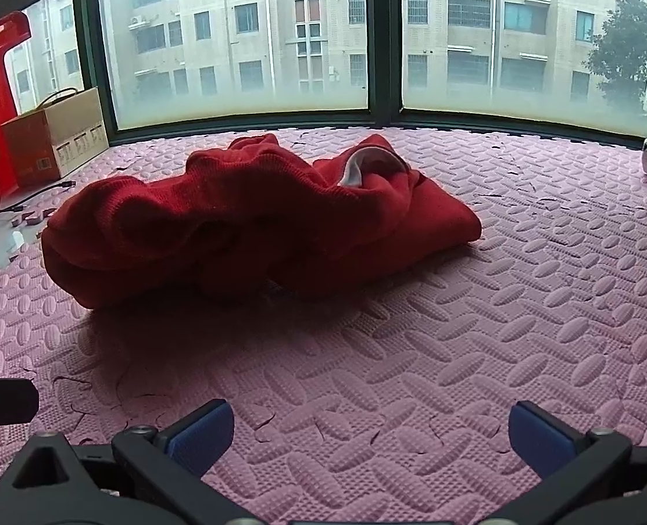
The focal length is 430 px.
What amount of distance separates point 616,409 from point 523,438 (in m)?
0.11

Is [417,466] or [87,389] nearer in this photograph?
[417,466]

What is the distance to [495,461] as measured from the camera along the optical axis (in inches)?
6.62

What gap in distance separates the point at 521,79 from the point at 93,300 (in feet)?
2.36

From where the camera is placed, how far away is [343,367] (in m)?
0.23

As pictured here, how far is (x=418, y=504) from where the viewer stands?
15.6 cm

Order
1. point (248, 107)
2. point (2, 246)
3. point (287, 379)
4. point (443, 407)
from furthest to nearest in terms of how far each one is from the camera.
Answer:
point (248, 107) → point (2, 246) → point (287, 379) → point (443, 407)

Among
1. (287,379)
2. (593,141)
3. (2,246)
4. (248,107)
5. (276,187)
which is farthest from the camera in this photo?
(248,107)

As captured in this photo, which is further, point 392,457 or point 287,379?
point 287,379

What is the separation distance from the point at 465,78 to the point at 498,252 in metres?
0.48

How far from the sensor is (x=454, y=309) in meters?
0.27

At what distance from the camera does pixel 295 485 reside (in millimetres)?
170

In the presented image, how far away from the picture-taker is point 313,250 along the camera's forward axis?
26.9cm

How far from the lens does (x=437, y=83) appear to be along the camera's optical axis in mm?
695

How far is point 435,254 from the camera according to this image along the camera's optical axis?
1.085 feet

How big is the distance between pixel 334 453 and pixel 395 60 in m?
0.67

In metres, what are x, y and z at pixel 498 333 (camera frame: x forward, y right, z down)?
(0.246, 0.106, 0.042)

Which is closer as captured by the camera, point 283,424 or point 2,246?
point 283,424

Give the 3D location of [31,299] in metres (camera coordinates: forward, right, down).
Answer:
(0.330, -0.270, 0.027)

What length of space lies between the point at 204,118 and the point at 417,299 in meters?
0.70

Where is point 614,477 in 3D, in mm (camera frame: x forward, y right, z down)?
(61, 55, 40)

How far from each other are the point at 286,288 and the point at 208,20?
2.189 feet

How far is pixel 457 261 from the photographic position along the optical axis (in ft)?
1.05
